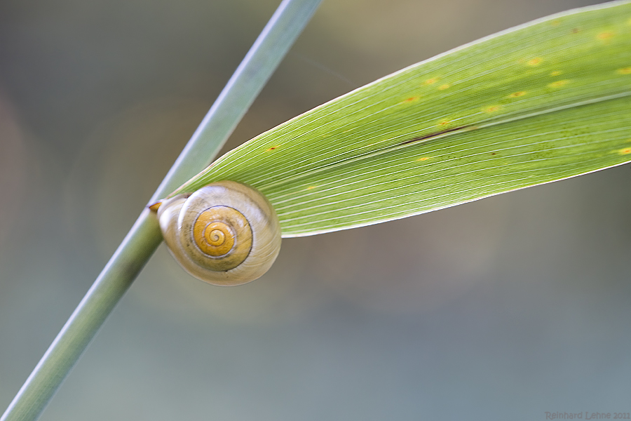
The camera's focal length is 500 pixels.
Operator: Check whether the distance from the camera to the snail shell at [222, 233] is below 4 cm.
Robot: no
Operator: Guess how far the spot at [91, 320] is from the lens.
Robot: 6.5 cm
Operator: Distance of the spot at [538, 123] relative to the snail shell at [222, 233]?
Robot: 4.8 cm
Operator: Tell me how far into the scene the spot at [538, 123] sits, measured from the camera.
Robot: 6.5 cm
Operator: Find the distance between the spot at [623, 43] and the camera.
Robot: 5.4 cm
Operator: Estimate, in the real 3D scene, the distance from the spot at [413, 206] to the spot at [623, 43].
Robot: 3.4 cm
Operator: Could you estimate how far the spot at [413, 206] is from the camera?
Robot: 7.7 cm
